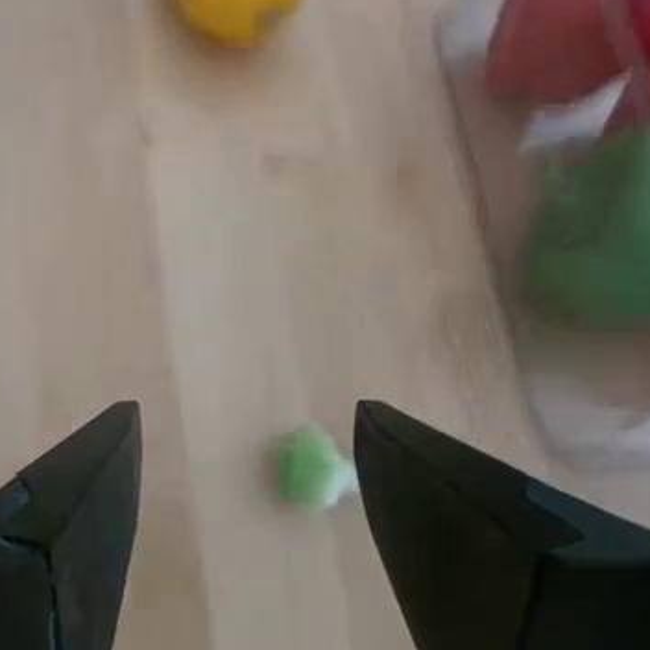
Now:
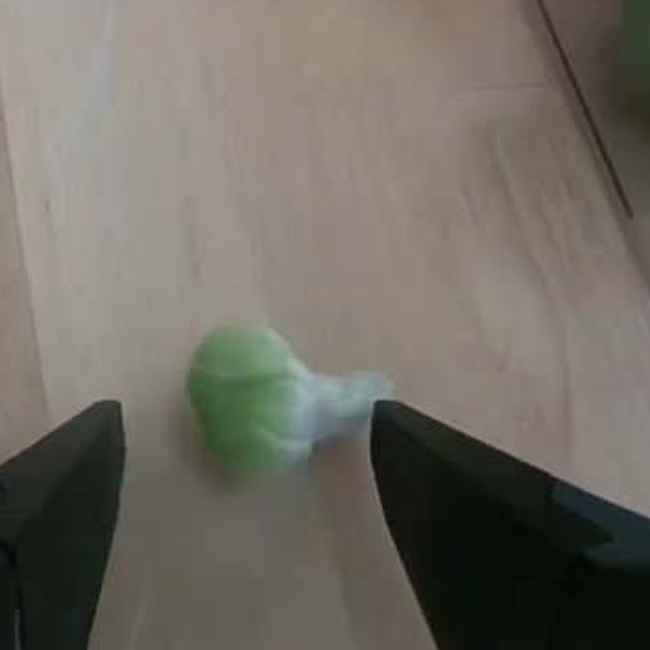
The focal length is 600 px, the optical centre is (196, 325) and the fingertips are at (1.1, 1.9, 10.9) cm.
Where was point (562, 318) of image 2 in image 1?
[478, 430]
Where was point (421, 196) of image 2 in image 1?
[401, 346]
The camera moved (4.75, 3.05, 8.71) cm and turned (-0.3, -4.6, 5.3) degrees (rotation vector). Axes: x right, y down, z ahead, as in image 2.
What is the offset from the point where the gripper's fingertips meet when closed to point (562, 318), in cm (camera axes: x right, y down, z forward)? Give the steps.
Match in image 1: (478, 430)
Lens distortion: small
Corrected for the turn = (478, 430) rotated by (0.3, 4.6, -5.3) degrees = (548, 401)
Disparity in y = 401 - 318 = 83 px
Pixels from centre = 401 - 325 = 76 px
Depth = (focal length * move down - pixels from centre * move ahead) / disparity = (600 * 3.05 - 76 * 8.71) / 83 = (1830 - 661.96) / 83 = 1168.04 / 83 = 14.1 cm
Right of the camera = (x - centre x) * depth / focal length = (562 - 196) * 14.1 / 600 = 8.6 cm
Down from the camera = (y - centre y) * depth / focal length = (318 - 325) * 14.1 / 600 = -0.2 cm
From the fingertips = (right, down, depth) - fingertips = (8.6, -0.2, 14.1) - (1.1, 1.9, 10.9) = (7.5, -2.1, 3.2) cm
Would the fingertips close on that exact spot? no
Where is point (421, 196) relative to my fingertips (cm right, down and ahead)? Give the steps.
Match in image 1: (401, 346)
Lens distortion: small
Corrected for the turn = (401, 346) rotated by (0.3, 4.6, -5.3) degrees = (457, 322)
Disparity in y = 322 - 196 = 126 px
Pixels from centre = 322 - 325 = -3 px
Depth = (focal length * move down - pixels from centre * move ahead) / disparity = (600 * 3.05 - (-3) * 8.71) / 126 = (1830 - (-26.13)) / 126 = 1856.13 / 126 = 14.7 cm
Right of the camera = (x - centre x) * depth / focal length = (421 - 196) * 14.7 / 600 = 5.5 cm
Down from the camera = (y - centre y) * depth / focal length = (196 - 325) * 14.7 / 600 = -3.2 cm
From the fingertips = (right, down, depth) - fingertips = (5.5, -3.2, 14.7) - (1.1, 1.9, 10.9) = (4.4, -5.1, 3.8) cm
Would the fingertips close on that exact spot? no
